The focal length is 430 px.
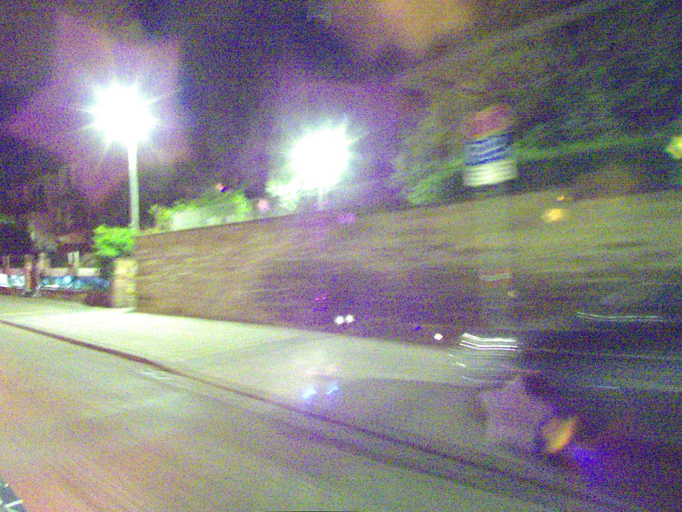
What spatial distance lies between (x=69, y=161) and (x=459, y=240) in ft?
99.0

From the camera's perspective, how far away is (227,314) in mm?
10549

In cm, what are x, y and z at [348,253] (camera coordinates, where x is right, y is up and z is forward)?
(15, 5, 875)

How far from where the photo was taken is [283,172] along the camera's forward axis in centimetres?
1864

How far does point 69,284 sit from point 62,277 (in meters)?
1.09

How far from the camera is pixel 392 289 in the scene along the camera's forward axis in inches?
321

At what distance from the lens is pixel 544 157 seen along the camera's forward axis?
8.14 metres

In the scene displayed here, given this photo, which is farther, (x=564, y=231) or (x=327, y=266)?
(x=327, y=266)

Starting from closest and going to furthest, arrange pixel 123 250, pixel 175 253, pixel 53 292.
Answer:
pixel 175 253
pixel 123 250
pixel 53 292

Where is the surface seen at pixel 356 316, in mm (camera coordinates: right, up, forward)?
(301, -1181, 8504)

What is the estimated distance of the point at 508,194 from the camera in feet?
23.2

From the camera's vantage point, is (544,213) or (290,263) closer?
(544,213)

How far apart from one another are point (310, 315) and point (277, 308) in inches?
36.8

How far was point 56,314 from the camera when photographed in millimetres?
11787

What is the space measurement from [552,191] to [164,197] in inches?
960

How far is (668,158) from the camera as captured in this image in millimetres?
7173

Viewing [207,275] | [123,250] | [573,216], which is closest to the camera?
[573,216]

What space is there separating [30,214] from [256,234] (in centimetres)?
3323

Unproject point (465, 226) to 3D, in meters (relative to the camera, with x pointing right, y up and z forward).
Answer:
(2.15, 0.50, 7.50)

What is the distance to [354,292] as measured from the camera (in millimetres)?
8570

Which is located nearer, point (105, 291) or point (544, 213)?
point (544, 213)

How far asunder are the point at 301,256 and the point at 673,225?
20.8 ft

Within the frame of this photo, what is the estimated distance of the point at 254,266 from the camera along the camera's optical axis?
33.3 ft
